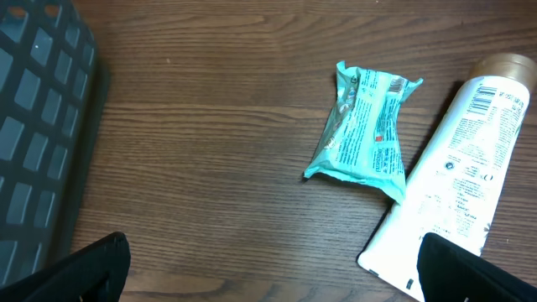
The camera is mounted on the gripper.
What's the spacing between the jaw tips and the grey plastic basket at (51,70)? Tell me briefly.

21 cm, roughly.

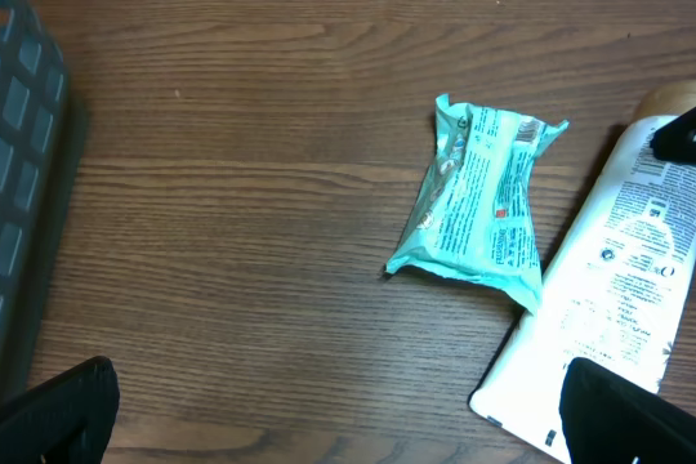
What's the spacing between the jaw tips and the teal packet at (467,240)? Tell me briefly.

15 cm, roughly.

